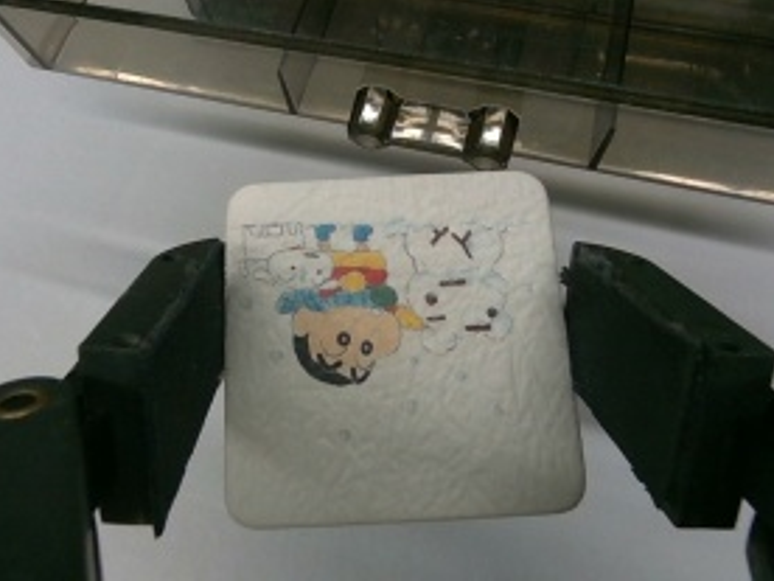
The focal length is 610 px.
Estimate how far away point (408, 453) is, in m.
0.088
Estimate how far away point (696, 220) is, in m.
0.200
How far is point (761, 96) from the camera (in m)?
0.191
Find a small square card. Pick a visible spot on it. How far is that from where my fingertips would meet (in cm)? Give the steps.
Where the fingertips would meet: pixel (392, 279), depth ~ 11.2 cm
Small square card: pixel (399, 405), depth ~ 8.9 cm
Forward = object depth - fingertip depth = 8.9 - 11.2 = -2.3 cm
Right of the fingertips ~ -0.1 cm
Down from the fingertips ~ 1.7 cm
Straight-line distance = sqrt(forward**2 + right**2 + down**2) = sqrt((-2.3)**2 + (-0.1)**2 + 1.7**2) = 2.9 cm
